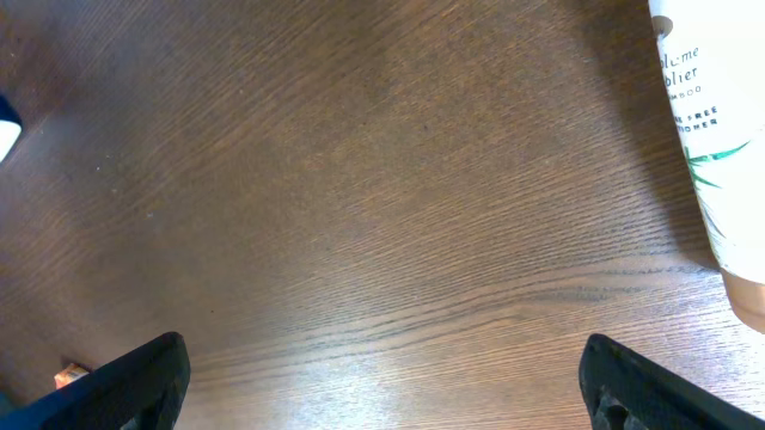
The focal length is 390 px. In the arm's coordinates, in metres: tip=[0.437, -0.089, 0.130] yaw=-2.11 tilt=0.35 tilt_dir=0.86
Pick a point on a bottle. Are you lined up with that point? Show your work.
Bottle: pixel (710, 30)
Where the gripper would land: (464, 194)
Offset right in the picture ≈ 0.077 m
Offset up in the picture ≈ 0.078 m
Picture right, in the arm's axes = (cos(yaw), sin(yaw)) = (cos(-2.11), sin(-2.11)) = (-0.513, -0.858)
Picture up, in the arm's axes = (-sin(yaw), cos(yaw)) = (0.858, -0.513)
Move = offset right × picture right + offset up × picture up = 0.077 × (-0.513, -0.858) + 0.078 × (0.858, -0.513) = (0.027, -0.106) m
New position = tip + move = (0.437, -0.089) + (0.027, -0.106) = (0.464, -0.195) m
Distance to move = √(0.027² + (-0.106)²) = 0.109 m
Lined up (within 0.02 m)? 0.109 ≥ 0.02, so no
